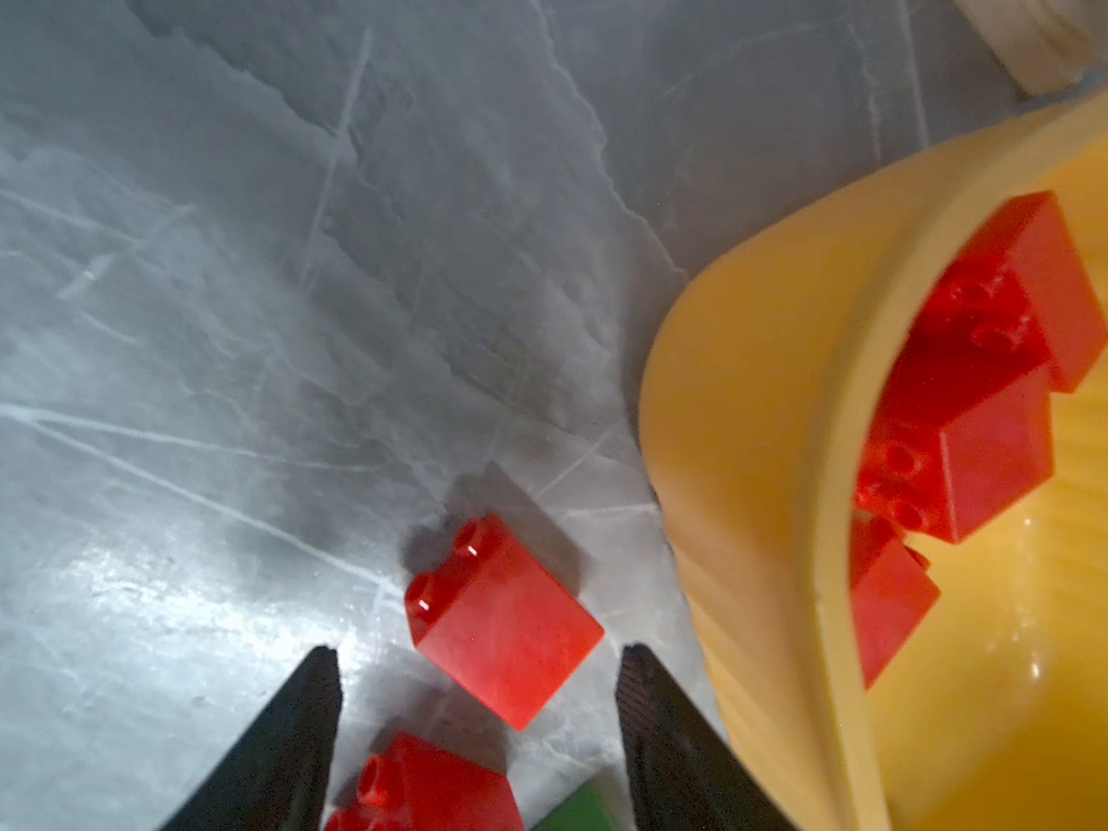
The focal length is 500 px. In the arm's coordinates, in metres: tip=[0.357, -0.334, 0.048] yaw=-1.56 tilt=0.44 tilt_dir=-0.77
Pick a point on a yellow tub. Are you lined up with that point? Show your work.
Yellow tub: at (1042, 715)
Where the gripper would land: (460, 619)
Offset right in the picture ≈ 0.235 m
Offset up in the picture ≈ -0.084 m
Picture right, in the arm's axes = (cos(yaw), sin(yaw)) = (cos(-1.56), sin(-1.56)) = (0.011, -1.000)
Picture up, in the arm's axes = (-sin(yaw), cos(yaw)) = (1.000, 0.011)
Move = offset right × picture right + offset up × picture up = 0.235 × (0.011, -1.000) + (-0.084) × (1.000, 0.011) = (-0.081, -0.236) m
Target = tip + move = (0.357, -0.334) + (-0.081, -0.236) = (0.276, -0.570) m
Length of the move = √((-0.081)² + (-0.236)²) = 0.250 m
Lined up (within 0.02 m)? 0.250 ≥ 0.02, so no
